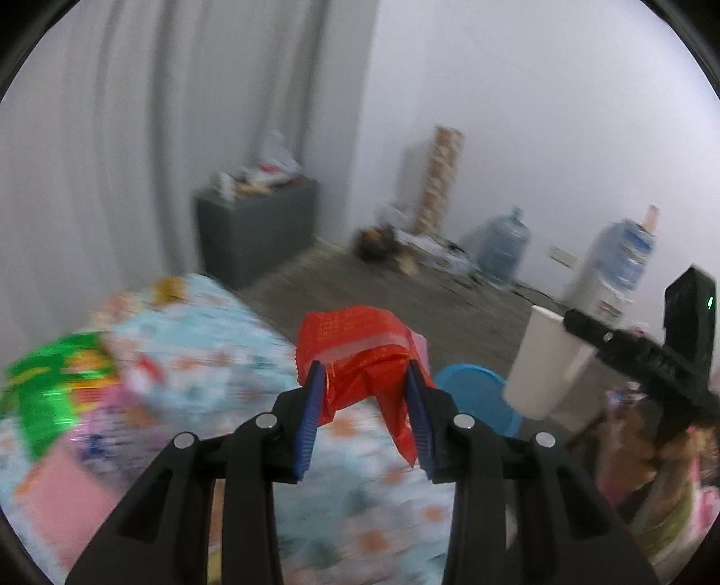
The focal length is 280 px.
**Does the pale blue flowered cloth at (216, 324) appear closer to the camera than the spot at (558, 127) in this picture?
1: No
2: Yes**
2

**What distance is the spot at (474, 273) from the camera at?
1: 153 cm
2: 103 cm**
1

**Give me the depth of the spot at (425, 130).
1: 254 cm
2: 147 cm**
2

